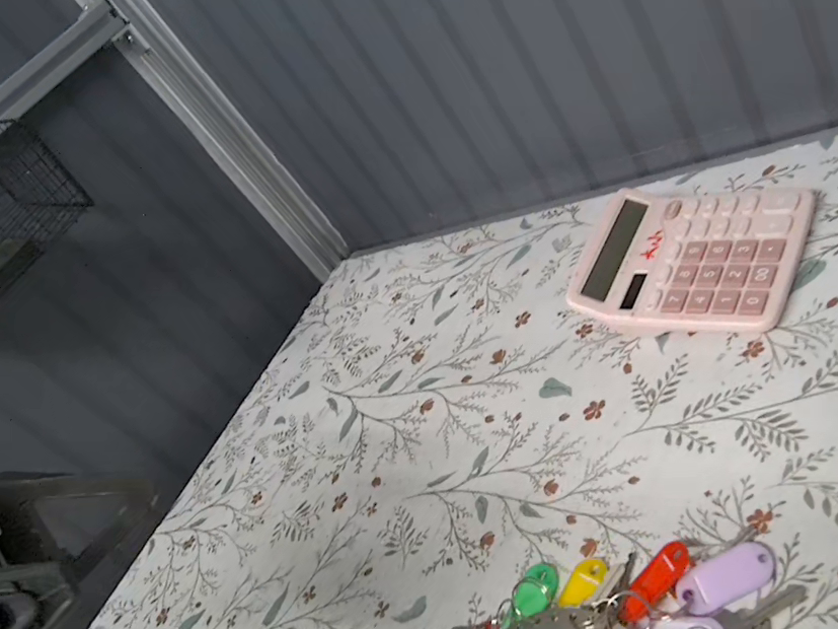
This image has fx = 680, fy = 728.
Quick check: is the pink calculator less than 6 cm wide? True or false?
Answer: false
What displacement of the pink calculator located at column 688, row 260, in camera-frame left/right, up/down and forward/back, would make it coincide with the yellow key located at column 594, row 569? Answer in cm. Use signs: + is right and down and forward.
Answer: (-8.1, 17.7, -8.4)
